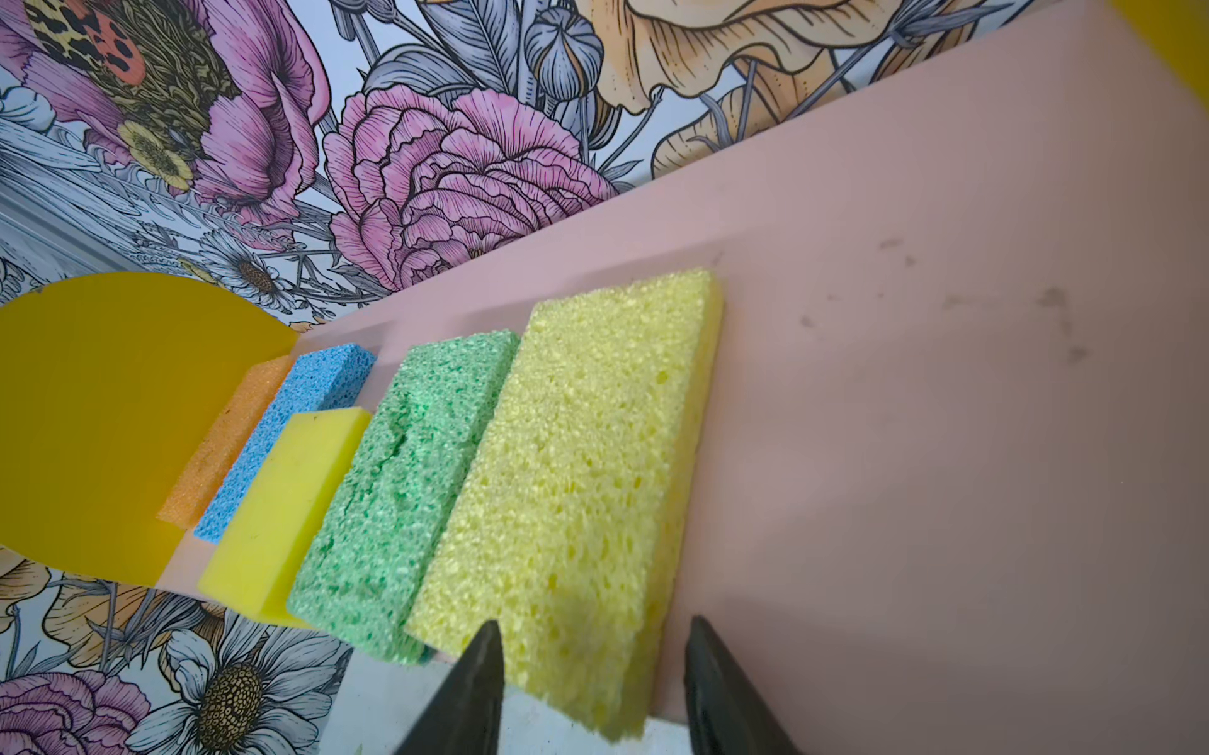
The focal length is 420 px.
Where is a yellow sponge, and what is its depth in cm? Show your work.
Position in the image: (249, 575)
Opposite edges: (249, 617), (310, 413)
Span in pixels = sqrt((310 - 249)**2 + (617 - 413)**2) = 213 px
True span ~ 8.9 cm
Distance = focal length * true span / span in pixels = 420 * 8.9 / 213 = 17.5 cm
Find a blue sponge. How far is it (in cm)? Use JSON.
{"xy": [329, 373], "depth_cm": 25.4}
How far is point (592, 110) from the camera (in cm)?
29.9
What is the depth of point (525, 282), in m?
0.22
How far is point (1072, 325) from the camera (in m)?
0.09
